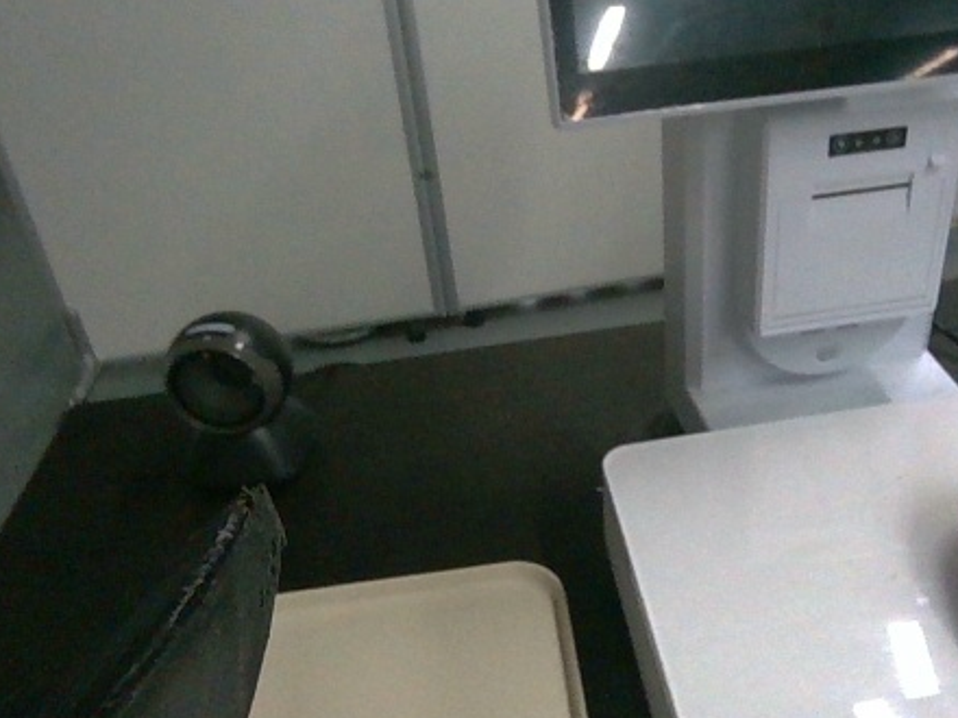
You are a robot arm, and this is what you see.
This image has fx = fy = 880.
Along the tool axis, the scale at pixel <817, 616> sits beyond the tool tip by 0.22 meters.
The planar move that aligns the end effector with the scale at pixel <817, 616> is 0.12 meters right and 0.27 meters down.
